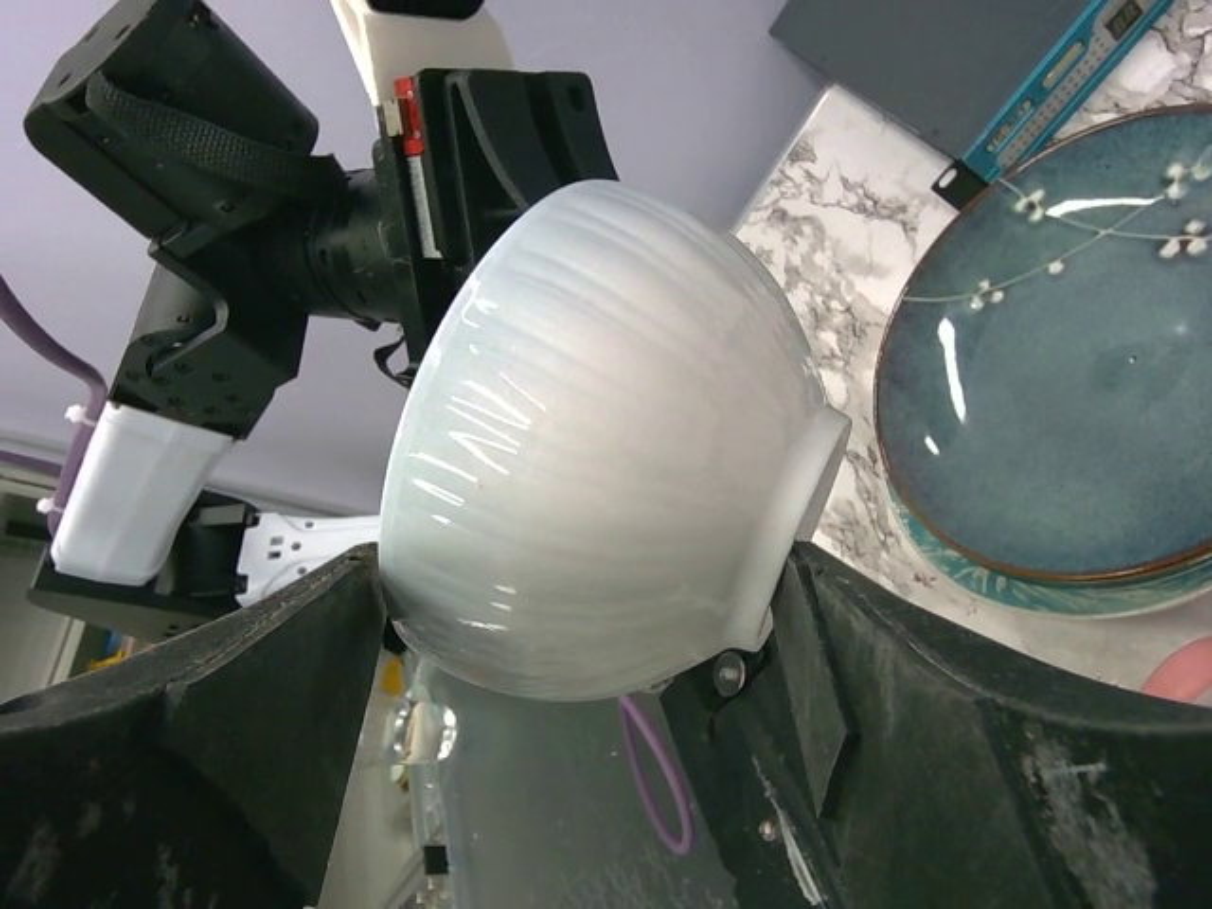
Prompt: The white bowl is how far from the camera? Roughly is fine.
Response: Estimated at 118 mm.

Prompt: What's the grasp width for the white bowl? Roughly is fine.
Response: The white bowl: about 69 mm.

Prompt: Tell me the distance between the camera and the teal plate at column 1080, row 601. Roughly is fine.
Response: It's 321 mm away.

